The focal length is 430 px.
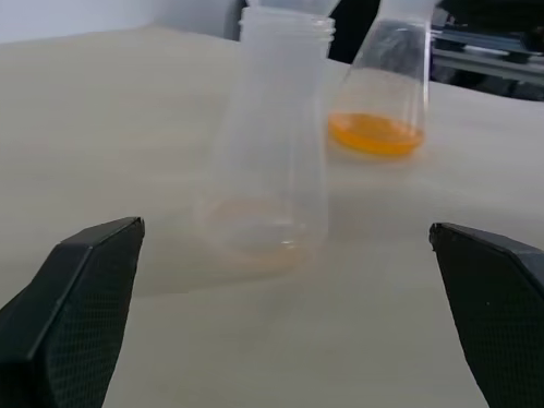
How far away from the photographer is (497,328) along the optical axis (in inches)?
3.00

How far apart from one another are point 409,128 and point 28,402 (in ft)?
1.335

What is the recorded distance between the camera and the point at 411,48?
1.234 feet

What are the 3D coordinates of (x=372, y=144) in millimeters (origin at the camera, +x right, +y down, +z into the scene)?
(97, -58, 420)

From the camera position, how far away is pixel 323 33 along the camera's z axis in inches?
7.95

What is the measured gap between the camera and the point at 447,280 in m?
0.098

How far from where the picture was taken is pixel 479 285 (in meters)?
0.083

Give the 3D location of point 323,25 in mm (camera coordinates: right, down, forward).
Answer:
(24, -83, 201)

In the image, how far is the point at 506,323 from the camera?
0.074 meters

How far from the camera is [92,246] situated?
0.073 meters

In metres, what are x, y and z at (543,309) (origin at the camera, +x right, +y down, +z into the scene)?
(0.041, 0.016, 0.066)

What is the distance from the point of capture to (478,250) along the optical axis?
0.084m

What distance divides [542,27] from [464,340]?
0.942 feet

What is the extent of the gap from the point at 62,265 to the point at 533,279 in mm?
76

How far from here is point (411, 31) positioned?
368mm
